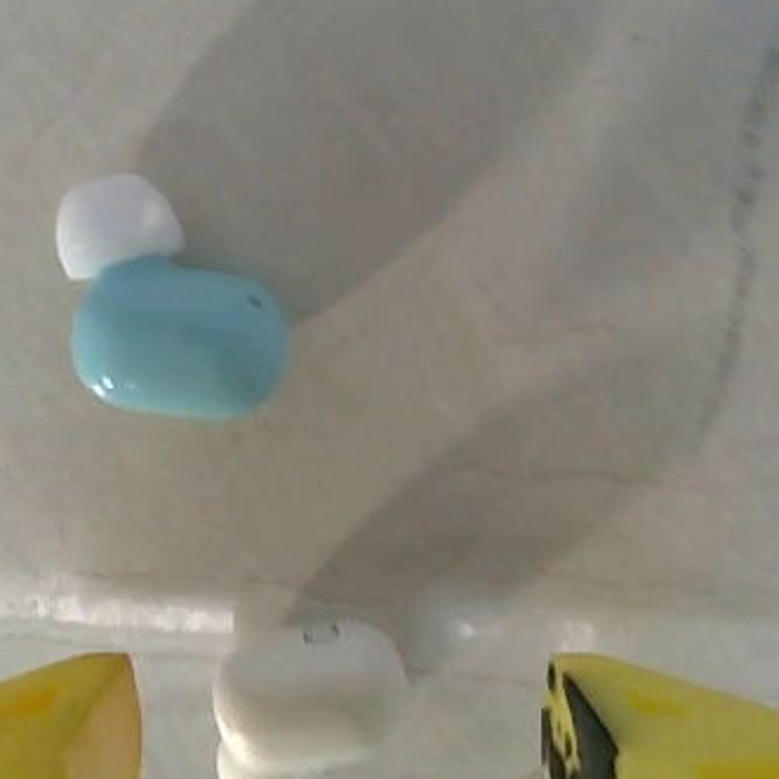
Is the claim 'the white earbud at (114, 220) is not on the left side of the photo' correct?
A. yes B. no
B.
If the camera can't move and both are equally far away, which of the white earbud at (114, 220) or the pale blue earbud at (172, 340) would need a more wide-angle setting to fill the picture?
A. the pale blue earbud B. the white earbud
A.
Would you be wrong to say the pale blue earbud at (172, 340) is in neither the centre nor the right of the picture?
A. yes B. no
B.
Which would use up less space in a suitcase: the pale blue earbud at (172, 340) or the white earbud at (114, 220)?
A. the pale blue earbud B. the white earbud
B.
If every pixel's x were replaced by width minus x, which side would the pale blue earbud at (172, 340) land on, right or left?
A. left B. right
B.
